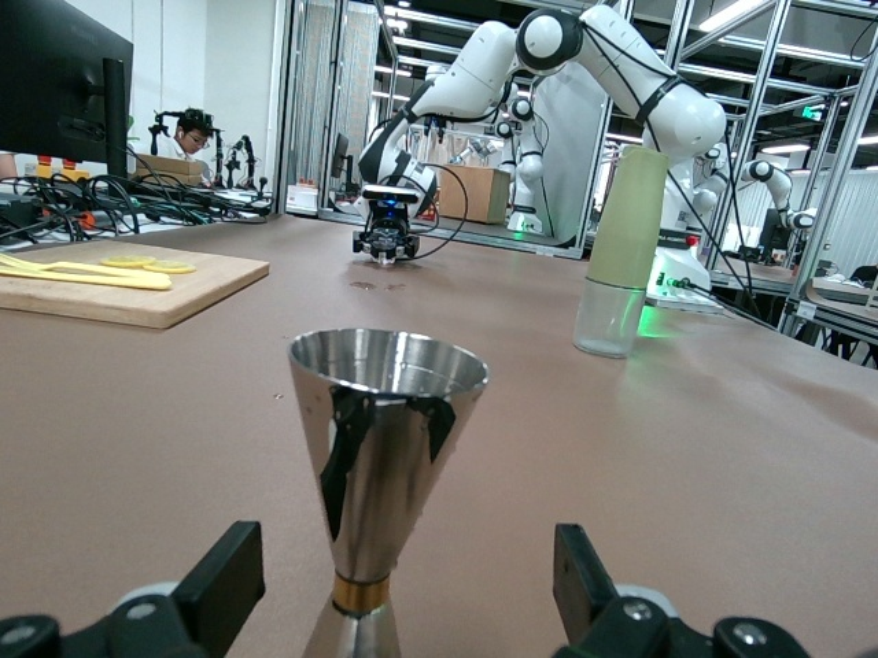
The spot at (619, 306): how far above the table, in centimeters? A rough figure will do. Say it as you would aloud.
Six centimetres

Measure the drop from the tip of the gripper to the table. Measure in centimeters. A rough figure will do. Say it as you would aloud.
Five centimetres

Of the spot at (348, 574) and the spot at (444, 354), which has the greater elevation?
The spot at (444, 354)

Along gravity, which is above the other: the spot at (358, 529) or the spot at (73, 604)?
The spot at (358, 529)

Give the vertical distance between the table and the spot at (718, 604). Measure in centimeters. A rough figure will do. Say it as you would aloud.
Zero centimetres

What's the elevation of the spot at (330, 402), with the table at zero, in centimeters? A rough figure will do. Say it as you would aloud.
Eleven centimetres

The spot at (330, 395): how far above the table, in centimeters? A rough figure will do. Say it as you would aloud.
Eleven centimetres

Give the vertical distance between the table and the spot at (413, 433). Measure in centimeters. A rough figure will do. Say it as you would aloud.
Eleven centimetres

